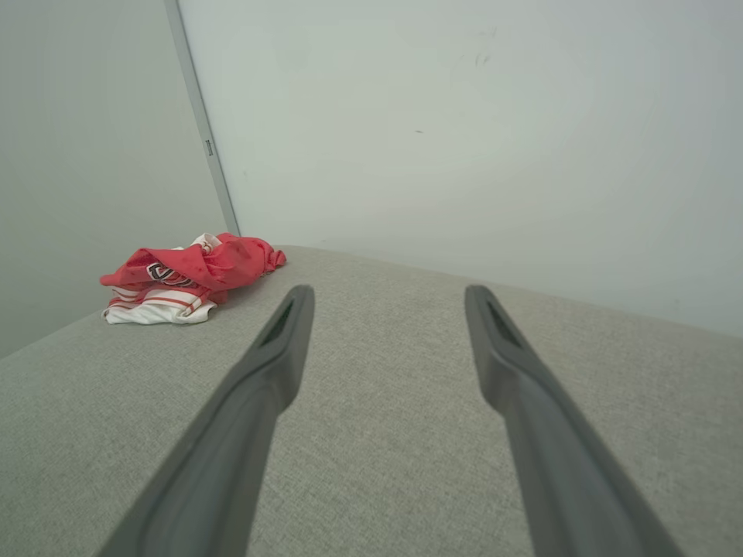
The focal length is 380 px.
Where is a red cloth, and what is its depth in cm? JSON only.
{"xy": [193, 269], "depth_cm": 41.3}
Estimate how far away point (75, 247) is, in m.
0.769
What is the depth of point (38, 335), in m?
0.741
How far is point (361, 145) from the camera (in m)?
0.702
